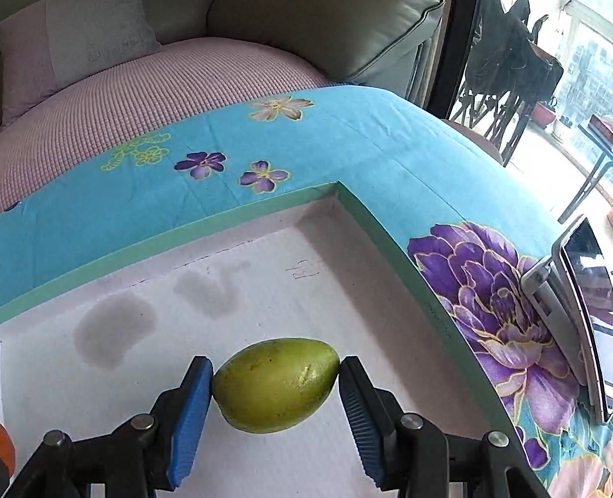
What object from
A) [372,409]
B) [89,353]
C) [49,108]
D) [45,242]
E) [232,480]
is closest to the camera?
[372,409]

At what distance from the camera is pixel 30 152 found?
30.0cm

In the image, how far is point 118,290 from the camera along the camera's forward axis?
0.581 feet

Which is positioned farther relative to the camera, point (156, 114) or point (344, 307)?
point (156, 114)

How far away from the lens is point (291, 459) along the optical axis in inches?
5.02

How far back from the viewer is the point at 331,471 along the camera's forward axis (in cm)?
12.5

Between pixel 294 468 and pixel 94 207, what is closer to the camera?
pixel 294 468

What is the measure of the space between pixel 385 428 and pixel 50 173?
1.450ft

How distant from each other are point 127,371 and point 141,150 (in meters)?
0.241

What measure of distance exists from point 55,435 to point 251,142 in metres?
0.291

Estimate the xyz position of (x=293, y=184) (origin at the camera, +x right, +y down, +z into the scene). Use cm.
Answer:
(-1.1, -5.5, 25.6)

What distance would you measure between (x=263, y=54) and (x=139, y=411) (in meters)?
0.576

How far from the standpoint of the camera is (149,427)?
0.215ft

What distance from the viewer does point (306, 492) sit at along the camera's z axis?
0.383 ft

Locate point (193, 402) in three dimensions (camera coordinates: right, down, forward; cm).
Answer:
(-3.6, 5.0, 8.6)

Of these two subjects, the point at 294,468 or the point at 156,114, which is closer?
the point at 294,468

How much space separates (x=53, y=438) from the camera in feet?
0.165

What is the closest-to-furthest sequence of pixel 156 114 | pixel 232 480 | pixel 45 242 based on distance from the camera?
1. pixel 232 480
2. pixel 45 242
3. pixel 156 114

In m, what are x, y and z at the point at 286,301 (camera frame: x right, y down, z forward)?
(-0.012, 0.032, 0.185)

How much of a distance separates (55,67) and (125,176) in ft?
1.675

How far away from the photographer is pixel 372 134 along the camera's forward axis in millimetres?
319

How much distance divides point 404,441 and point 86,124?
497 millimetres

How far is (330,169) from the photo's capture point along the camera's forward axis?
0.272 m
